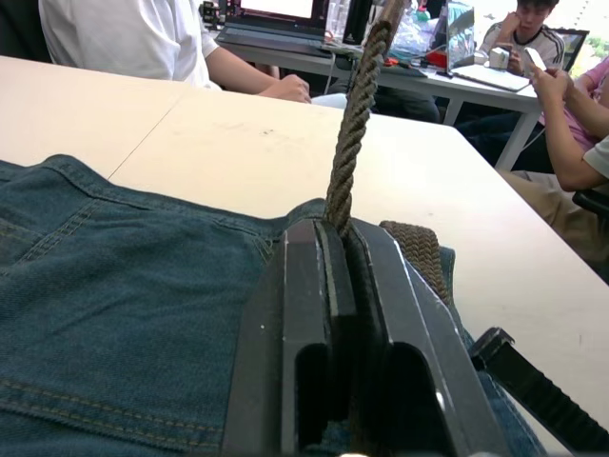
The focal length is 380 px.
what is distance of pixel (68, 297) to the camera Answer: about 198 mm
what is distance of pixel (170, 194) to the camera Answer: about 309 mm
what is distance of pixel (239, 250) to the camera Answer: about 253 mm
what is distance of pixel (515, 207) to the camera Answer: about 396 mm
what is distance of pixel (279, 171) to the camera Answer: about 375 mm
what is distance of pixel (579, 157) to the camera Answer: about 920 mm
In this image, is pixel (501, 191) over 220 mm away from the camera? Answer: yes
